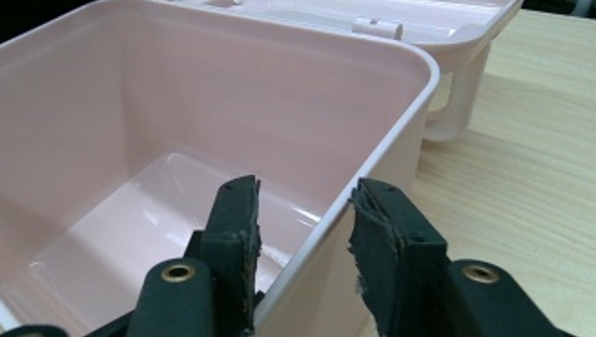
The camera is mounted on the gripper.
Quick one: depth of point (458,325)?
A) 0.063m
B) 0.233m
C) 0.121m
A)
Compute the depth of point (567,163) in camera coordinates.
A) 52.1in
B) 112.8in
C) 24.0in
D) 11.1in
D)
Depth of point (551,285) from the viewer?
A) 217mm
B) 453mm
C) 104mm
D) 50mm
A)
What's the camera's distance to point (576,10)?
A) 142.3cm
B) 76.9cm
A)
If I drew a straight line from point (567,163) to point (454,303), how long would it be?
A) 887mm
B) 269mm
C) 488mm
B)
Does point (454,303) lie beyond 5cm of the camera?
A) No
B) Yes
B)
